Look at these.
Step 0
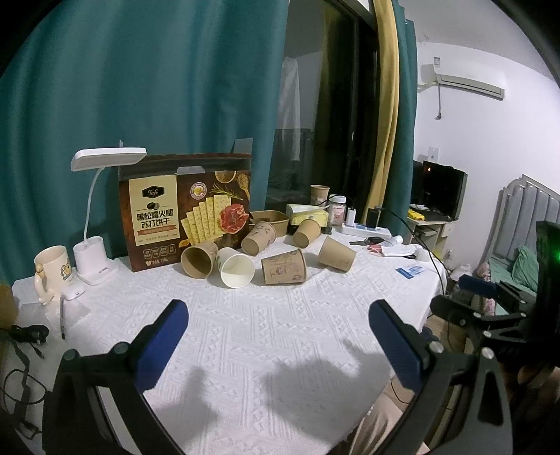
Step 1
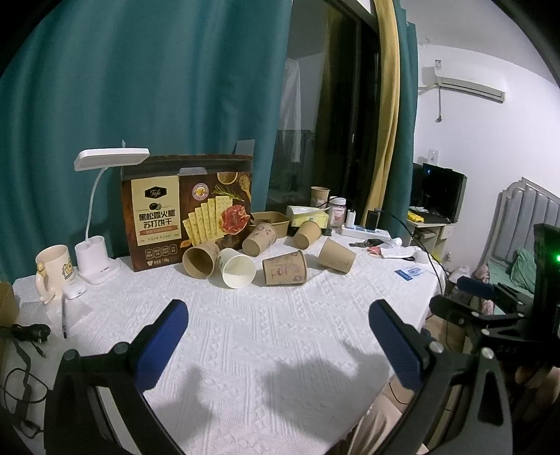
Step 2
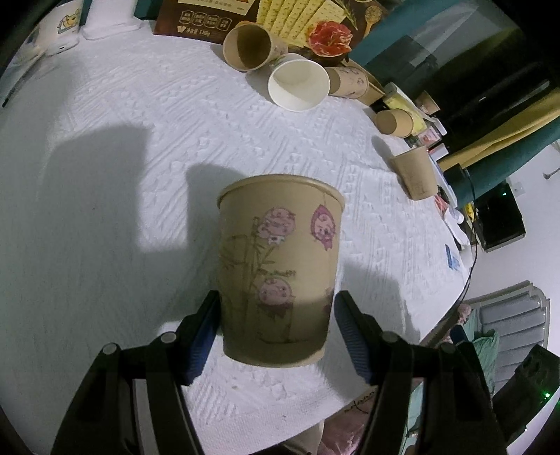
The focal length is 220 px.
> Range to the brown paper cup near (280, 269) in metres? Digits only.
0.086
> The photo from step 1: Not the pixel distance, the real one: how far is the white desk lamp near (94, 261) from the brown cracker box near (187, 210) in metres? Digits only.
0.266
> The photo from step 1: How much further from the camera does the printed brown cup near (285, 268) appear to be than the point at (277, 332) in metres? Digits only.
0.102
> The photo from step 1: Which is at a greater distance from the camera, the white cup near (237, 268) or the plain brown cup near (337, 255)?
plain brown cup
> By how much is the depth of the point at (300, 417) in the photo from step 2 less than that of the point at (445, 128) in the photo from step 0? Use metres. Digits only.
1.328
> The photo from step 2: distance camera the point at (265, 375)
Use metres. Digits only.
0.122
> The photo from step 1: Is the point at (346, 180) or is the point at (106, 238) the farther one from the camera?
point at (346, 180)
